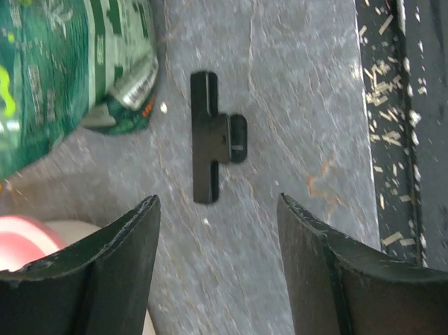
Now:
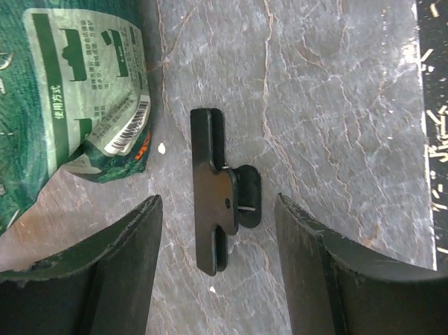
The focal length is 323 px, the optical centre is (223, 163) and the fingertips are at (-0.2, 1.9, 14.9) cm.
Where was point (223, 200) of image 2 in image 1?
[220, 137]
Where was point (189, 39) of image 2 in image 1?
[189, 19]
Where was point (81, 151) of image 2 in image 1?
[104, 100]
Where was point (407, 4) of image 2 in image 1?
out of view
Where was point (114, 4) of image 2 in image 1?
out of view
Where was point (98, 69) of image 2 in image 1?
[129, 28]
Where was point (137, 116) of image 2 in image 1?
[150, 74]
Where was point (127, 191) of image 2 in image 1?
[130, 147]
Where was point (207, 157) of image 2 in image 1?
[205, 108]
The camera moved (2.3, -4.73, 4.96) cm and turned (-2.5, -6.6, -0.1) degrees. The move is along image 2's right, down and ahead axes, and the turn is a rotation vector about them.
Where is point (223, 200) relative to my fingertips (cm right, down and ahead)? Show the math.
Match in image 1: (220, 137)
Lens distortion: small
With the camera's turn undone = (220, 137) rotated by (2.5, 6.6, 0.1) degrees = (257, 123)
Parallax in y = 123 - 200 = -77 px
Pixels from centre = 123 - 163 = -40 px
Depth = (focal length × move down - pixels from centre × move ahead) / parallax = (323 × (-4.73) - (-40) × 4.96) / (-77) = (-1527.79 - (-198.4)) / (-77) = -1329.39 / (-77) = 17.3 cm
Right of the camera = (x - centre x) × depth / focal length = (223 - 223) × 17.3 / 323 = 0.0 cm
Down from the camera = (y - centre y) × depth / focal length = (200 - 163) × 17.3 / 323 = 2.0 cm
From the fingertips = (right, down, depth) - fingertips = (0.0, 2.0, 17.3) - (-0.2, 1.9, 14.9) = (0.2, 0.1, 2.4) cm
Is that point where the fingertips would close? no
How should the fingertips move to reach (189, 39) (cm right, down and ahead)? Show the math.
Match in image 1: (189, 19)
Lens distortion: small
With the camera's turn undone = (189, 19) rotated by (2.5, 6.6, 0.1) degrees = (226, 3)
Parallax in x = 226 - 189 = 37 px
Pixels from centre = 226 - 223 = 3 px
Depth = (focal length × move right - pixels from centre × move ahead) / parallax = (323 × 2.3 - 3 × 4.96) / 37 = (742.9 - 14.88) / 37 = 728.02 / 37 = 19.7 cm
Right of the camera = (x - centre x) × depth / focal length = (189 - 223) × 19.7 / 323 = -2.1 cm
Down from the camera = (y - centre y) × depth / focal length = (39 - 163) × 19.7 / 323 = -7.6 cm
From the fingertips = (right, down, depth) - fingertips = (-2.1, -7.6, 19.7) - (-0.2, 1.9, 14.9) = (-1.9, -9.5, 4.8) cm
Is that point where the fingertips would close? no
